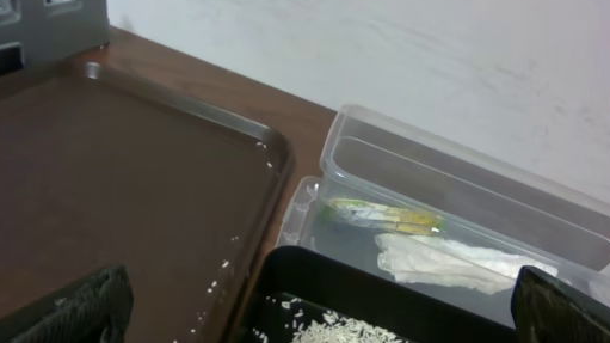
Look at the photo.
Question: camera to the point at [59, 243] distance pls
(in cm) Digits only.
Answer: 27.5

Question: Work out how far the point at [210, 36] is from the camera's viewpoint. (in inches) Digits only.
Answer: 23.5

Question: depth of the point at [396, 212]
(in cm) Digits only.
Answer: 36.7

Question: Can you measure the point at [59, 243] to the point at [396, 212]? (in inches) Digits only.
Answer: 10.8

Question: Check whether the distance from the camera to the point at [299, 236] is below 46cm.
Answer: yep

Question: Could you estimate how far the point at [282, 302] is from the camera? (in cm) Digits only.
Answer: 29.1

